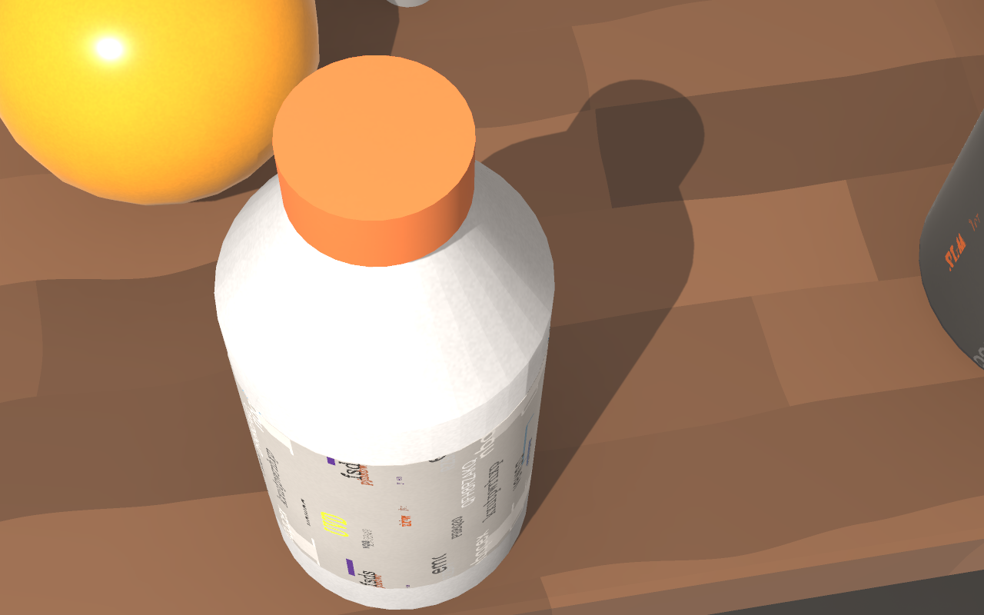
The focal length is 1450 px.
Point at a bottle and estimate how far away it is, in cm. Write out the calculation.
Location: (388, 335)
Edges: (235, 377), (553, 283)
Size in pixels = √((553 - 235)² + (377 - 283)²) = 332 px
Physical size ≈ 5.7 cm
Distance = focal length · physical size / size in pixels = 1450 · 5.7 / 332 = 24.9 cm
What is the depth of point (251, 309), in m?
0.238
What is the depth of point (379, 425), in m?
0.237
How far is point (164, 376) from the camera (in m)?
0.348
